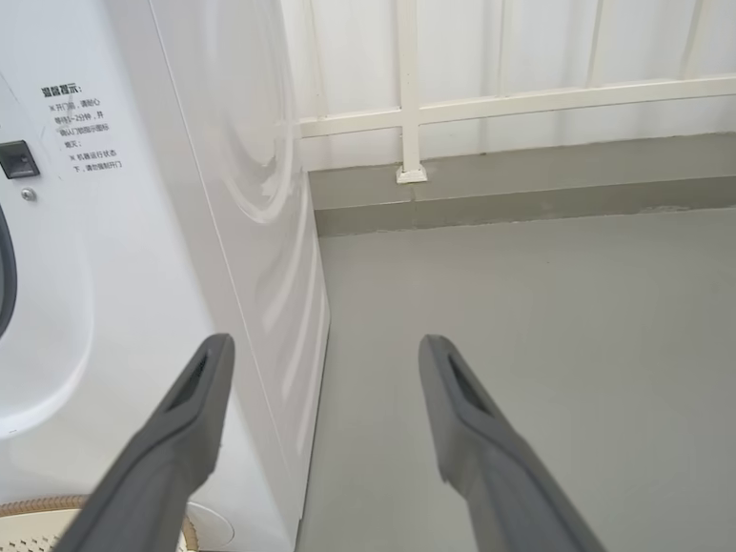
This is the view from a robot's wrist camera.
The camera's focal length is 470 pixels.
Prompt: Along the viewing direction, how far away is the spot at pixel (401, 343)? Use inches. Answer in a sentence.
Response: Measured from the camera, the spot at pixel (401, 343) is 30.9 inches away.

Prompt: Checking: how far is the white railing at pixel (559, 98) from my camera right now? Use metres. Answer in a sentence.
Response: The camera is separated from the white railing at pixel (559, 98) by 1.050 metres.

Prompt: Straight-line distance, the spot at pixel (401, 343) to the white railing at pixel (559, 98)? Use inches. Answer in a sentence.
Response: The direct distance between the spot at pixel (401, 343) and the white railing at pixel (559, 98) works out to 26.0 inches.

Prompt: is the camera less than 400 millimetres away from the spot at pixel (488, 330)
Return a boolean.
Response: false

